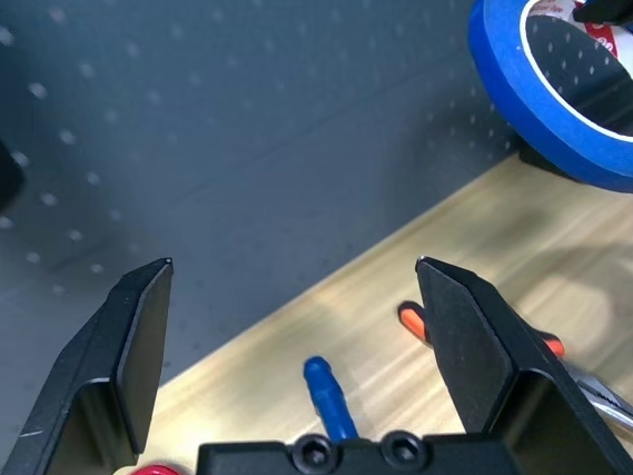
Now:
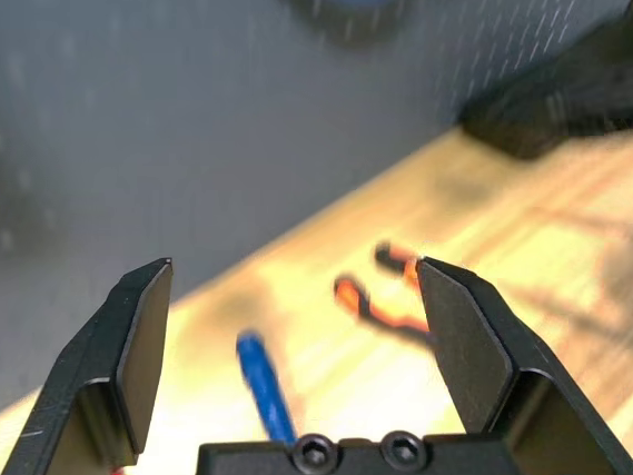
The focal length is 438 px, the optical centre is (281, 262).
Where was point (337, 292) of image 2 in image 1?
[401, 318]
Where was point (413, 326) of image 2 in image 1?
hidden
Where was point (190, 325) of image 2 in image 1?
[258, 352]
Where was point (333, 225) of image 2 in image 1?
[393, 253]
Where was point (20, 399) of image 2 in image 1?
hidden
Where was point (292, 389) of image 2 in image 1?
[359, 414]
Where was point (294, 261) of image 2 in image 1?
[356, 290]
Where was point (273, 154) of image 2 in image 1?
[333, 187]
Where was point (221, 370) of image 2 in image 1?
[290, 395]
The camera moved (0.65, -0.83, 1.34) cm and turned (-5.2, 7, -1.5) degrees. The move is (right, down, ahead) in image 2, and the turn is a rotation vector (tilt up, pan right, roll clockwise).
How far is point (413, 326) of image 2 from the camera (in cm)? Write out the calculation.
Match in image 1: hidden, so can't triangulate
Depth ≈ 28.9 cm
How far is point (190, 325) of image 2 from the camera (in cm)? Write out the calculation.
Match in image 1: (258, 352)
Lens distortion: small
With the camera's turn undone = (258, 352) rotated by (5.2, -7, 1.5) degrees = (203, 311)
Shift in y = 311 - 325 = -14 px
Pixels from centre = 311 - 262 = 49 px
Depth = (focal length * move down - pixels from centre * move ahead) / shift = (438 * (-0.83) - 49 * 1.34) / (-14) = (-363.54 - 65.66) / (-14) = -429.2 / (-14) = 30.7 cm
